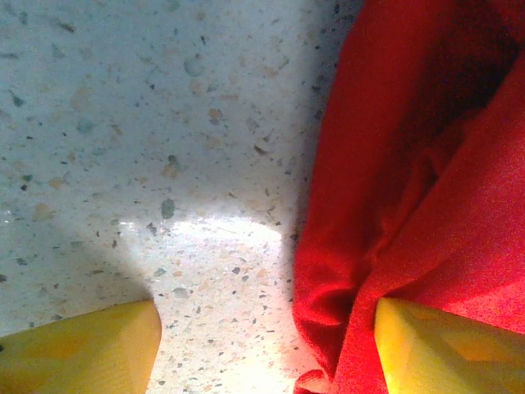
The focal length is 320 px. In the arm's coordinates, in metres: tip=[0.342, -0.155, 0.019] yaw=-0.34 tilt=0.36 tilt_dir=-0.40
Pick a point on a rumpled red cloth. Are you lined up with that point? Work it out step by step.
Rumpled red cloth: pixel (410, 164)
Where the gripper would land: (256, 291)
Offset right in the picture ~ 0.039 m
Offset up in the picture ~ 0.042 m
Picture right, in the arm's axes = (cos(yaw), sin(yaw)) = (cos(-0.34), sin(-0.34)) = (0.943, -0.333)
Picture up, in the arm's axes = (-sin(yaw), cos(yaw)) = (0.333, 0.943)
Move = offset right * picture right + offset up * picture up = 0.039 * (0.943, -0.333) + 0.042 * (0.333, 0.943) = (0.051, 0.027) m
Target = tip + move = (0.342, -0.155) + (0.051, 0.027) = (0.393, -0.128) m
Length of the move = sqrt(0.051**2 + 0.027**2) = 0.058 m
Lined up (within 0.02 m)? 0.058 >= 0.02, so no
